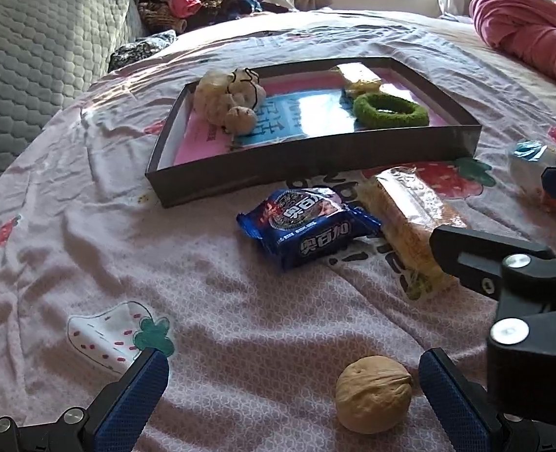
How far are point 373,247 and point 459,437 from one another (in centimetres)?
13.0

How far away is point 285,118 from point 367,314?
24.1 cm

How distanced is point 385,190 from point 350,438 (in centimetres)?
14.2

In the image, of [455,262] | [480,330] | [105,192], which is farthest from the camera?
[105,192]

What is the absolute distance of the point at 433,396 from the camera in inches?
3.25

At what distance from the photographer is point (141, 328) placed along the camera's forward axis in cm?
15.8

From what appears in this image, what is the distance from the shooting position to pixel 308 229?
167 millimetres

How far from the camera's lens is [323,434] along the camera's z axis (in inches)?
4.14

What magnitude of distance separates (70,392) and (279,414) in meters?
0.129

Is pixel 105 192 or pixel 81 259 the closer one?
pixel 81 259

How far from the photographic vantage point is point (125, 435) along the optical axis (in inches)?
2.58

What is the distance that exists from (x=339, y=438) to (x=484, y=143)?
0.994 feet

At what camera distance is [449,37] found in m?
0.701

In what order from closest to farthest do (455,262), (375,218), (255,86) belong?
(455,262)
(375,218)
(255,86)

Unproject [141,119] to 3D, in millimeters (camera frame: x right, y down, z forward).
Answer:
(-203, -162, 396)

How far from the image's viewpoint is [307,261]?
6.96 inches

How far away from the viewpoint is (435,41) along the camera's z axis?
57.5 cm

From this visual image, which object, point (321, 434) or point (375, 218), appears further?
point (375, 218)

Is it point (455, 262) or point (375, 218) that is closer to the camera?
point (455, 262)

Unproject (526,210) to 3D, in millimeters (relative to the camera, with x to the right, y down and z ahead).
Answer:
(194, -20, 178)

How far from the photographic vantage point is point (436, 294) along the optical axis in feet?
0.469

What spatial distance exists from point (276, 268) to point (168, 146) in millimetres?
191

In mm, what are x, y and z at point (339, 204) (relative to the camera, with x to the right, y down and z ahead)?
(37, -13, 182)
